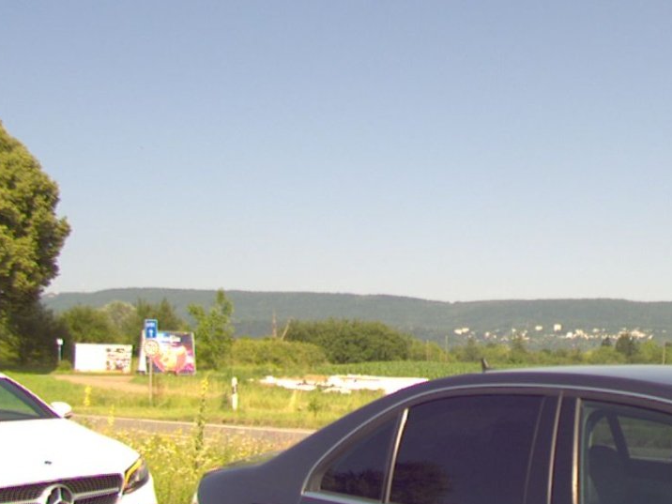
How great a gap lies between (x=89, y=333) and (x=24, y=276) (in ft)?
52.9

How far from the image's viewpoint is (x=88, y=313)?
7406 centimetres

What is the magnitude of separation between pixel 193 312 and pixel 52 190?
14.6 meters

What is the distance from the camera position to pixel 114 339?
75.5m

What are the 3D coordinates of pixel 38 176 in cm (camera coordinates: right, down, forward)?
(-1764, -418, 5978)

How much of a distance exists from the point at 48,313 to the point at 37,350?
3.21 meters

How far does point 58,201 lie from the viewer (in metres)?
60.9

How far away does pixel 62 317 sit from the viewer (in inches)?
2906

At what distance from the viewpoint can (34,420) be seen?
23.9 feet

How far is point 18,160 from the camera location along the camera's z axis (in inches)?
2333

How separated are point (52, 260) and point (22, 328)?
40.7 ft

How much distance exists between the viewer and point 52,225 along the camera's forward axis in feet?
198

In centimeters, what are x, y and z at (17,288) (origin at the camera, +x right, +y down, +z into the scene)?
(-1820, 230, 5713)

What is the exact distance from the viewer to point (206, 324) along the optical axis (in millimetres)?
72954

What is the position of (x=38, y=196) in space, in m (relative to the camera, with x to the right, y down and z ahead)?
(-17.57, -2.98, 59.38)

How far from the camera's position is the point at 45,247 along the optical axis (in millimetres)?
61806

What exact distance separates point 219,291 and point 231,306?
1.62 metres
